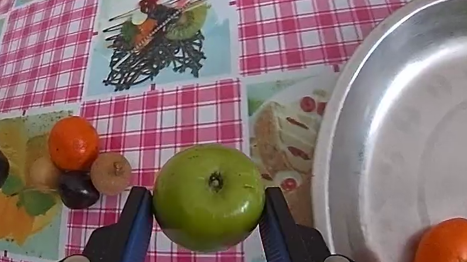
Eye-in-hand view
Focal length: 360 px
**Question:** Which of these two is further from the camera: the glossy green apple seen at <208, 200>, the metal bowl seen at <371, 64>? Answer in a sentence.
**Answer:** The metal bowl is further.

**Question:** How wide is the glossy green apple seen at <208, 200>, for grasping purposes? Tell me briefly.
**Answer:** roughly 3.3 cm

